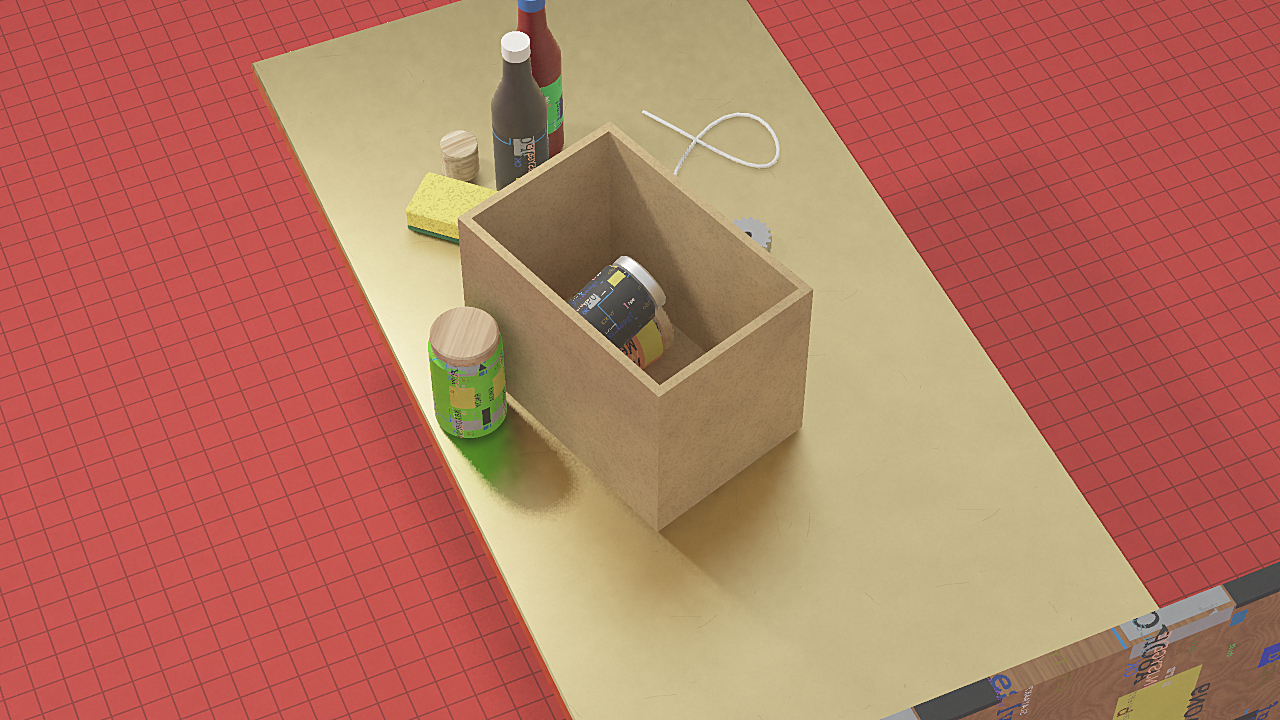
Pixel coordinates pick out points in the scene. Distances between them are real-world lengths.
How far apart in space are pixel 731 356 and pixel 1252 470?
1.243 metres

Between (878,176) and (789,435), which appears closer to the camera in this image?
(789,435)

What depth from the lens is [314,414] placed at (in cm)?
346.5

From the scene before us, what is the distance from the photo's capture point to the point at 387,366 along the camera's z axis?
3517 mm

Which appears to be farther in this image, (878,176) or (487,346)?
(878,176)

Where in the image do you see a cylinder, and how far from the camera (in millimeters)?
[459, 155], 2803 millimeters

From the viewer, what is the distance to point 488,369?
8.297 ft

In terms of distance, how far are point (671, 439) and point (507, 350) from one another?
24.1cm

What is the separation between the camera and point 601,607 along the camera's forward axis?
8.138 feet

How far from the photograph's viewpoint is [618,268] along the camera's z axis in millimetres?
2540

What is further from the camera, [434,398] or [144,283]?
[144,283]

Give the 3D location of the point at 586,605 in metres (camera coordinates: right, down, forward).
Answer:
(-0.052, 0.241, 2.482)

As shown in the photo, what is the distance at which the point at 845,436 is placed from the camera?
2612 millimetres

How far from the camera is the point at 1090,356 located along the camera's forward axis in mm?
3529

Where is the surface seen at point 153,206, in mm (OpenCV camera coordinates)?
(-712, -225, 3705)

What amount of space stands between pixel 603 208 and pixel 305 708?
87.3 centimetres

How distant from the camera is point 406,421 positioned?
345.7 cm

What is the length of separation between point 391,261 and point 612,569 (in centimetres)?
47.1
